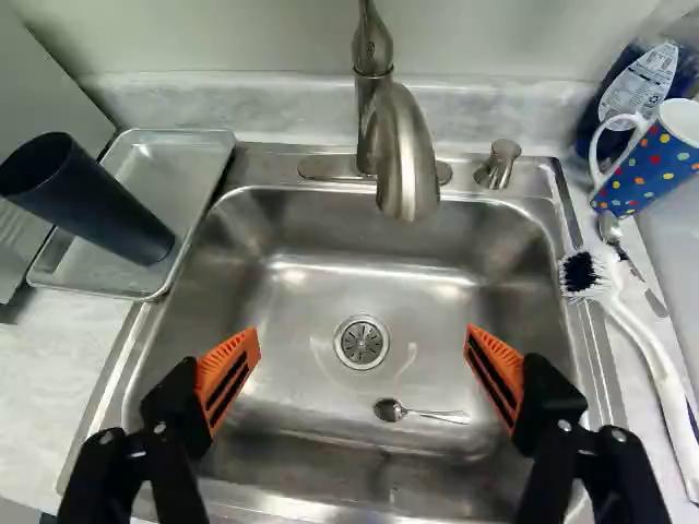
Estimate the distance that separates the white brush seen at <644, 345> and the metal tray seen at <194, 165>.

0.716 m

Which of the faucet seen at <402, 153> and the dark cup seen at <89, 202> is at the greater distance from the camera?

The dark cup

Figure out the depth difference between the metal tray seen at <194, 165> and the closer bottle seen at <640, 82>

0.166 m

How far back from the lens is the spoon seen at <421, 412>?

0.477 m

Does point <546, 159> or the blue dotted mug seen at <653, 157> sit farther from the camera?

Point <546, 159>

